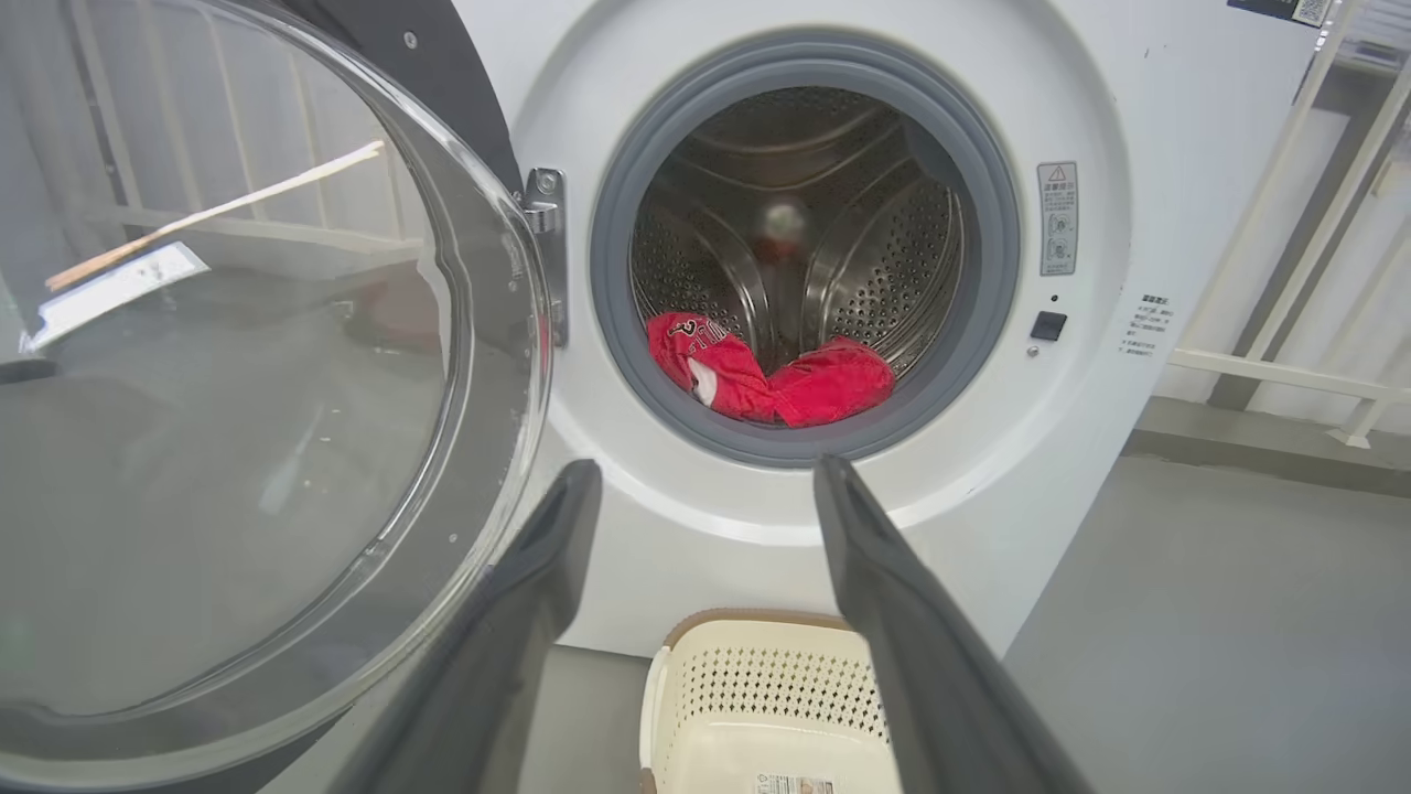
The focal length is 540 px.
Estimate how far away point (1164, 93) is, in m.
0.32
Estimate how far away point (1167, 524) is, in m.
0.94
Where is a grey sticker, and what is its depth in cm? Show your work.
Location: (1056, 220)
Edges: (1057, 162), (1057, 275)
Apparent span = 275 - 162 = 113 px
True span: about 7.9 cm
Distance = focal length * true span / apparent span = 540 * 7.9 / 113 = 37.8 cm
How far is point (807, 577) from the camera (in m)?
0.52
